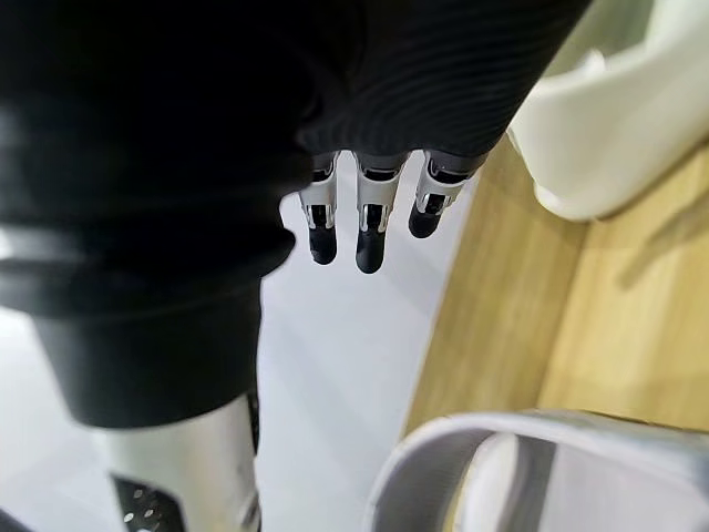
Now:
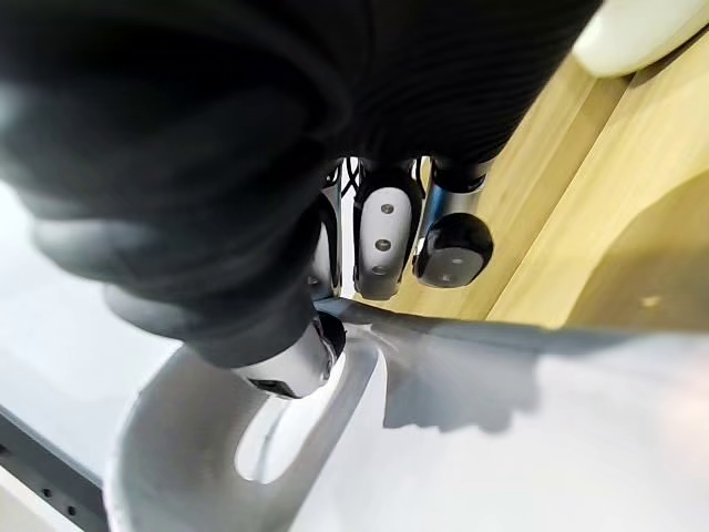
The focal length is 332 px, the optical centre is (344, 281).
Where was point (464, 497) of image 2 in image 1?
out of view
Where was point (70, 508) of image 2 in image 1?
out of view
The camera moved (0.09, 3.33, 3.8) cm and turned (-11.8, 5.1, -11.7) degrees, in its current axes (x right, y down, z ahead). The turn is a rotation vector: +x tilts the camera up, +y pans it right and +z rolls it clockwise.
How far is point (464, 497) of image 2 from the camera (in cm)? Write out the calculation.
Match in image 1: out of view, so can't triangulate
Depth ≈ 9.7 cm
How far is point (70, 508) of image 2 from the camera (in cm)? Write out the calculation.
Match in image 1: out of view, so can't triangulate
Depth ≈ 29.1 cm
